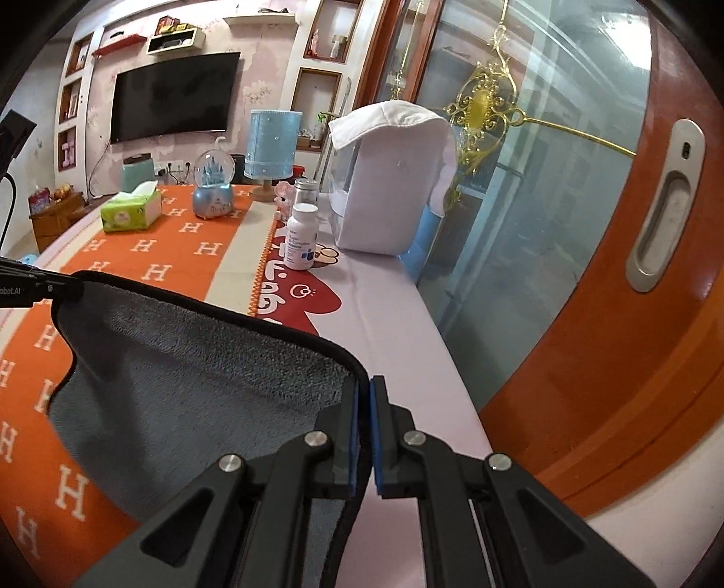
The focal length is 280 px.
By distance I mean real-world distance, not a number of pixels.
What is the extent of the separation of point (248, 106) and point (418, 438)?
7.243ft

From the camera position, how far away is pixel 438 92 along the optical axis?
452 mm

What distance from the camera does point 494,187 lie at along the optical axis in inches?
14.01

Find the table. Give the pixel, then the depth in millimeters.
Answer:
(399, 326), 391 millimeters

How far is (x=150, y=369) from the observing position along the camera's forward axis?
0.179 m

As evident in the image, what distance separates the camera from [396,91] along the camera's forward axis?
2.634ft

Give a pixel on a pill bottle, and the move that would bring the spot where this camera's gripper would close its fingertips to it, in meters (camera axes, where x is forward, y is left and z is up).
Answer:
(302, 238), offset (0.278, 0.094, 0.148)

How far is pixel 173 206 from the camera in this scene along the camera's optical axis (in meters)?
0.556

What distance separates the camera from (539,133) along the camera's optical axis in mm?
240

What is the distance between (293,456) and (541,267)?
13.63 inches

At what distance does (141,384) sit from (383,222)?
0.444 meters

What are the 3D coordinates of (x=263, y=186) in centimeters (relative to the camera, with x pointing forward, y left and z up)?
(68.1, 27.9, 34.8)

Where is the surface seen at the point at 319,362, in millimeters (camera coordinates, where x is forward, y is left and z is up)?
(132, 21, -25)

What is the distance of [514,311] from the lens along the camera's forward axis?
35.4 centimetres

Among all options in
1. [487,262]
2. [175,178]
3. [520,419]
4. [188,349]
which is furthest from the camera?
[175,178]

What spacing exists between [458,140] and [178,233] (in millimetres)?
566

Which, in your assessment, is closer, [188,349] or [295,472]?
[295,472]

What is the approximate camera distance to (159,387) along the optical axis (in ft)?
0.577

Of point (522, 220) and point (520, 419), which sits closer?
point (520, 419)
